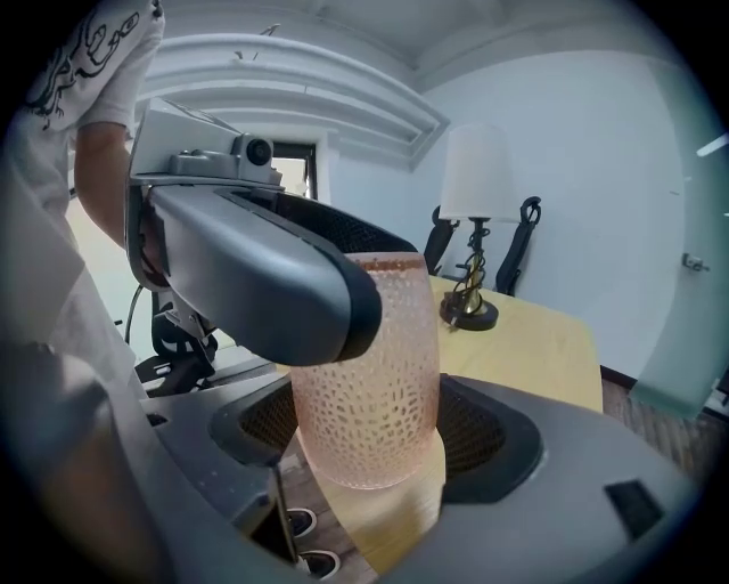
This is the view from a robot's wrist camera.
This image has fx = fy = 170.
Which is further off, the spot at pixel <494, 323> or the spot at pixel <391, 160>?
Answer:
spot at pixel <391, 160>
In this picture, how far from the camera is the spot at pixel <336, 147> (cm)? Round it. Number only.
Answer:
115
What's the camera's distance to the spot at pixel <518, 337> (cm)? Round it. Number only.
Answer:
26
